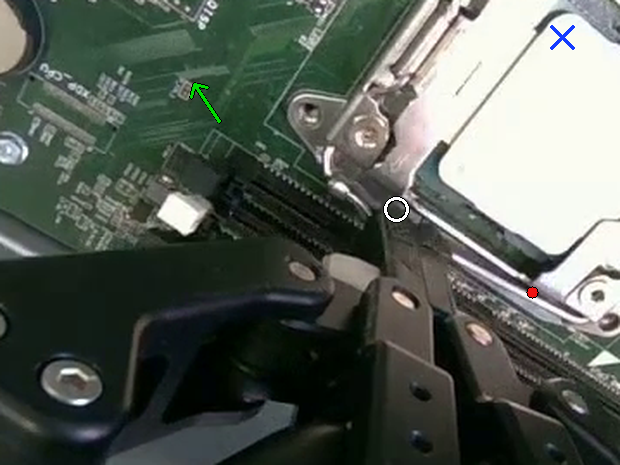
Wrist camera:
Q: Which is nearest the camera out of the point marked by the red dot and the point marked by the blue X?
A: The point marked by the blue X
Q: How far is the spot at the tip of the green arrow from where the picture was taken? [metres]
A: Roughly 0.154 m
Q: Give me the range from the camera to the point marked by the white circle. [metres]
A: Roughly 0.159 m
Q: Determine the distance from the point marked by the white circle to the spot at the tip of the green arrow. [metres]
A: Roughly 0.053 m
